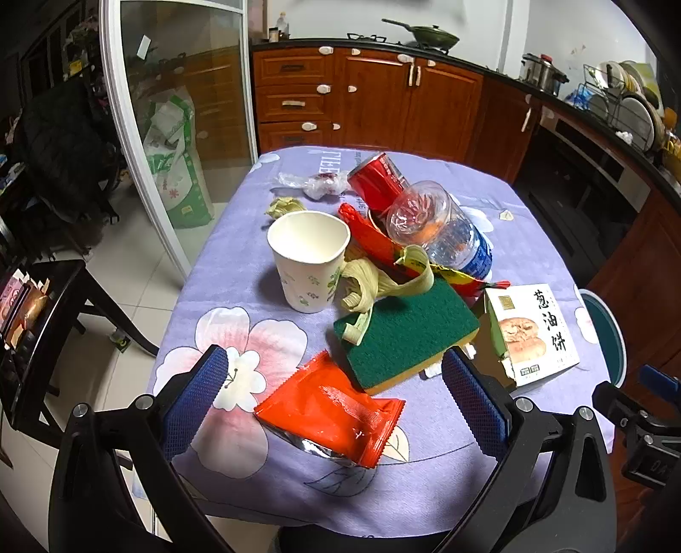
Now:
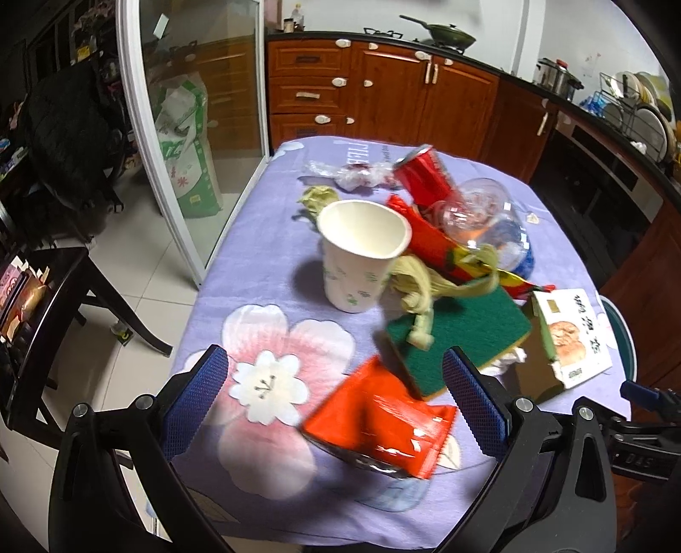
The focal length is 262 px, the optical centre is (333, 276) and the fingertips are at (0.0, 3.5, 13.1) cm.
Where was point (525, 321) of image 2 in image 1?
[472, 318]
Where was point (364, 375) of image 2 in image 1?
[313, 369]
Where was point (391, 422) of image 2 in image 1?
[335, 412]
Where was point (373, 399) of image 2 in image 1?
[319, 390]
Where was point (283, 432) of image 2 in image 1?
[242, 417]
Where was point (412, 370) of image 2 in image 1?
[354, 365]
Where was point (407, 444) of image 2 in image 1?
[350, 433]
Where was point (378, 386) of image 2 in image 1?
[323, 379]
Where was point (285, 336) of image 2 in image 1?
[247, 334]
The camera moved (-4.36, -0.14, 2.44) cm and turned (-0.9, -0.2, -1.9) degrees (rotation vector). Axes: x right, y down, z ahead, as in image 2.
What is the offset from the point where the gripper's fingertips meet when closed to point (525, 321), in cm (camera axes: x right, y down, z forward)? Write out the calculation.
Same point in image 1: (472, 318)
Lens distortion: too large to triangulate
Depth ~ 17.5 cm
Right of the camera ~ 16.2 cm
Down from the camera ~ 3.8 cm
Offset = (right, down, depth) - fingertips = (16.2, 3.8, 17.5) - (0.0, 3.5, 13.1) = (16.2, 0.3, 4.4) cm
Between the fingers? no
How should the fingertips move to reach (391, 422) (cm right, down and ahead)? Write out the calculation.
Same point in image 1: (335, 412)
Lens distortion: too large to triangulate
Depth ~ 16.0 cm
Right of the camera ~ 4.1 cm
Down from the camera ~ 10.3 cm
Offset = (right, down, depth) - fingertips = (4.1, 10.3, 16.0) - (0.0, 3.5, 13.1) = (4.1, 6.8, 2.9) cm
Between the fingers? no
